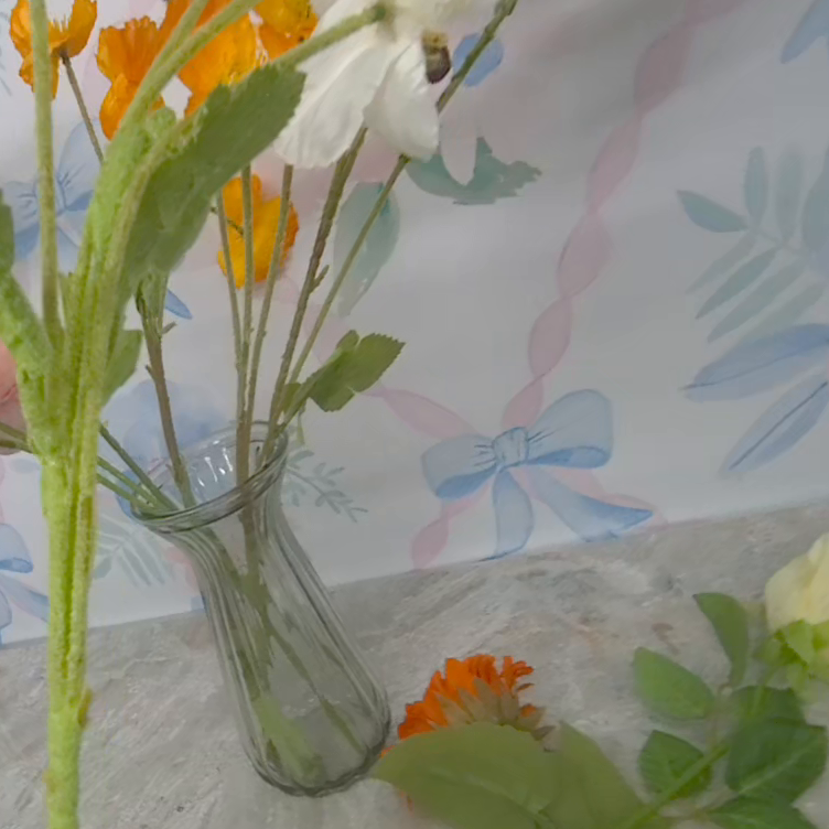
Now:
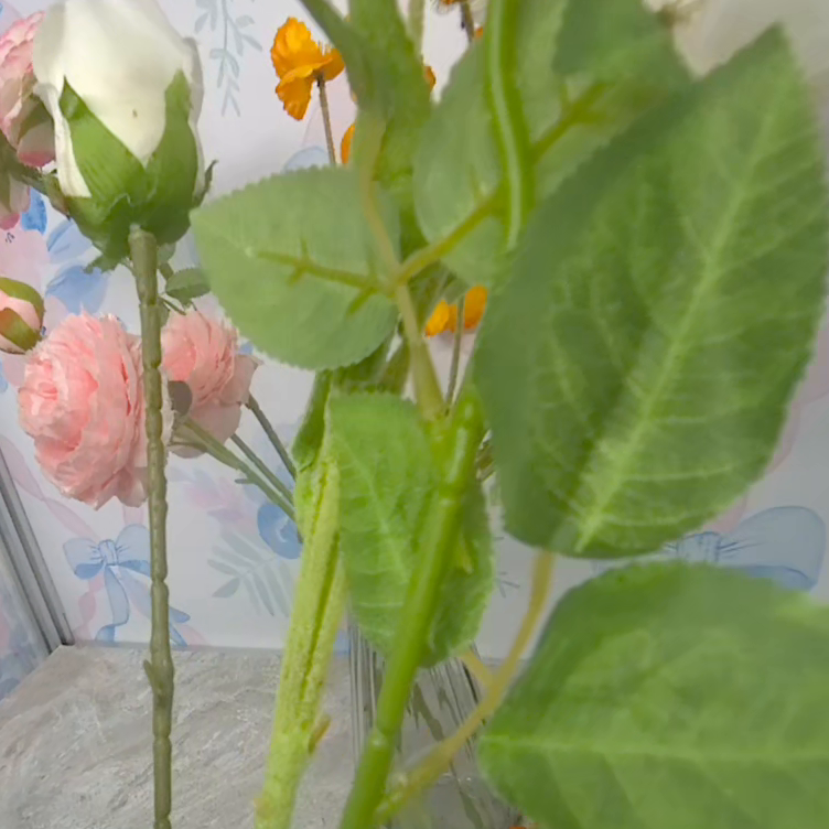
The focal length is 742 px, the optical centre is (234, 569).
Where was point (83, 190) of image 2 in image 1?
out of view
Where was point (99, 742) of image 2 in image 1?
out of view
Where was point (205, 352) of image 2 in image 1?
out of view
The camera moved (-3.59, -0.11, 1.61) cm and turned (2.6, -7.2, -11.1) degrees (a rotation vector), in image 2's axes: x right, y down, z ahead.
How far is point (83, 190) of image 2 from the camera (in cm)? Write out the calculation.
In image 1: out of view, so can't triangulate
Estimated depth ≈ 20.2 cm
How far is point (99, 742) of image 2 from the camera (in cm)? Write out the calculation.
In image 1: out of view, so can't triangulate
Estimated depth ≈ 70.8 cm
